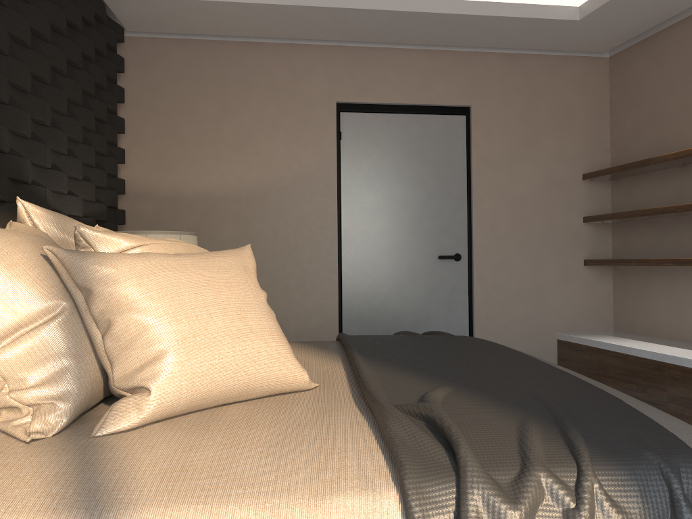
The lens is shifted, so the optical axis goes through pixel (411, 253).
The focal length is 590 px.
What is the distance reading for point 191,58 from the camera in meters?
4.13

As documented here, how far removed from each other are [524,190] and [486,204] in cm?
31

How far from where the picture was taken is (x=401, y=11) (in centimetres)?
372

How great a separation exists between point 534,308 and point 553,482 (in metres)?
3.55

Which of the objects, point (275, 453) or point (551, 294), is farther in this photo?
point (551, 294)

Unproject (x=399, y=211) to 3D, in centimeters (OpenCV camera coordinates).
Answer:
(-9, -31, 439)

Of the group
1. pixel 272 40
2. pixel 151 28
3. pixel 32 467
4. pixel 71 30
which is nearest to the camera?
pixel 32 467

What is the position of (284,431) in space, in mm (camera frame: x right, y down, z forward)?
(-249, 349, 1167)

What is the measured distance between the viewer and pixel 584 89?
4565 millimetres

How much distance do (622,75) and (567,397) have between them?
3.71 metres

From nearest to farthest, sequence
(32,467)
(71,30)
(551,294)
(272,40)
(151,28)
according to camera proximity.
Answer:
(32,467)
(71,30)
(151,28)
(272,40)
(551,294)

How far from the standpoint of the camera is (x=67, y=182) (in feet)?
9.83

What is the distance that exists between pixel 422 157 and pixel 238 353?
3.28 metres

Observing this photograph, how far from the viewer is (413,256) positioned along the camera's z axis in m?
4.40

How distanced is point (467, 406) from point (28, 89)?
95.4 inches

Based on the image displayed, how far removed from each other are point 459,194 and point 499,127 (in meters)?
0.59

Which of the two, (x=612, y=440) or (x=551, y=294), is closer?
(x=612, y=440)

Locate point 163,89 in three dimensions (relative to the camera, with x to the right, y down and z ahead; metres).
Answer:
(-1.70, -1.13, 4.10)

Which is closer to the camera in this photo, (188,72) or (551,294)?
(188,72)

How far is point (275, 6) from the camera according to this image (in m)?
3.62

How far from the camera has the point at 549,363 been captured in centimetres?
204

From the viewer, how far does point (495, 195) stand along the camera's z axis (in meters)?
4.44

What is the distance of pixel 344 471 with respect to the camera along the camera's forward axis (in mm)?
1030
